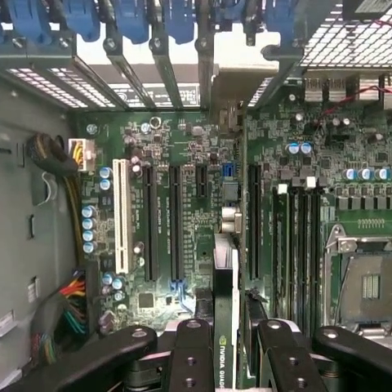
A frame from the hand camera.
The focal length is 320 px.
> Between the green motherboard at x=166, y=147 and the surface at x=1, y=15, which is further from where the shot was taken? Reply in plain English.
The farther one is the green motherboard at x=166, y=147.
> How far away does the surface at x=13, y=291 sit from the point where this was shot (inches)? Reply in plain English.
The depth is 7.1 in.
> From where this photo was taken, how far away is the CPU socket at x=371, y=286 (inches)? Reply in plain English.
Estimated at 9.9 in.
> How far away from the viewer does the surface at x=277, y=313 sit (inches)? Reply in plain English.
Roughly 10.0 in from the viewpoint.
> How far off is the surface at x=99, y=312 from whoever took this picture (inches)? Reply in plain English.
Roughly 9.9 in.
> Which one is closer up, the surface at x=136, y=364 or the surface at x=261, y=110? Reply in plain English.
The surface at x=136, y=364 is nearer the lens.
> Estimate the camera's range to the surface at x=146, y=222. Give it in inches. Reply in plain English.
9.9 in, roughly.
